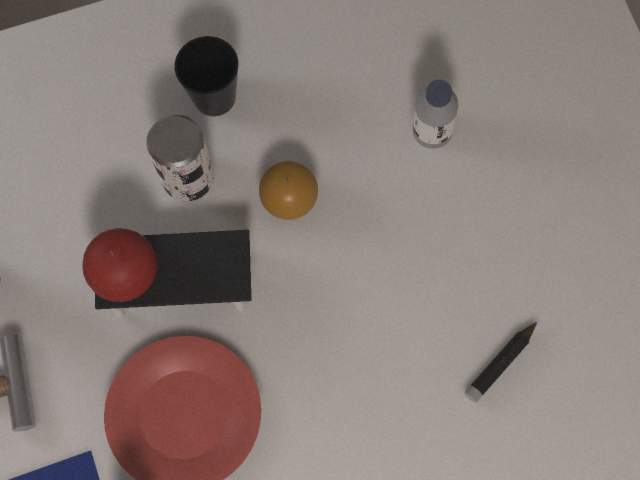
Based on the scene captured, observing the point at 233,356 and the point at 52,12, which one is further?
the point at 52,12

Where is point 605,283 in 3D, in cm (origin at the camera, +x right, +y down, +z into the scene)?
(34.4, 5.2, 139.8)

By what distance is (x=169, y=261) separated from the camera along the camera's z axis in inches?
53.36

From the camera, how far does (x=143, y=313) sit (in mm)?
1401

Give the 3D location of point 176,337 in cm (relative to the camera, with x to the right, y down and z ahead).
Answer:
(-17.0, 11.5, 137.4)

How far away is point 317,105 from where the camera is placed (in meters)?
1.48

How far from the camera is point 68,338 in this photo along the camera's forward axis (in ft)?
4.57

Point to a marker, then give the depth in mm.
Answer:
(499, 364), 1352 mm

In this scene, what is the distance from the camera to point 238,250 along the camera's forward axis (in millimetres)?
1358

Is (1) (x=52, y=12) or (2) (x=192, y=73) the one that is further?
(1) (x=52, y=12)

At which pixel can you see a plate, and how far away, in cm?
(182, 411), 135.8 cm

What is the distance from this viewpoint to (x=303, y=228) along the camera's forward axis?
143.0 cm

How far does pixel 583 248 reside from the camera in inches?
55.62

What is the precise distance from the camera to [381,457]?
134.0 centimetres

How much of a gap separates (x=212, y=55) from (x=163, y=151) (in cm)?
17.6

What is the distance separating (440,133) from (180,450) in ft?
1.60

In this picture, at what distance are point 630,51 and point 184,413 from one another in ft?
2.38

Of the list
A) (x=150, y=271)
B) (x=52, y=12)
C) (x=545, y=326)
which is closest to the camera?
(x=150, y=271)

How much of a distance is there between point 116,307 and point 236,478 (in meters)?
0.24
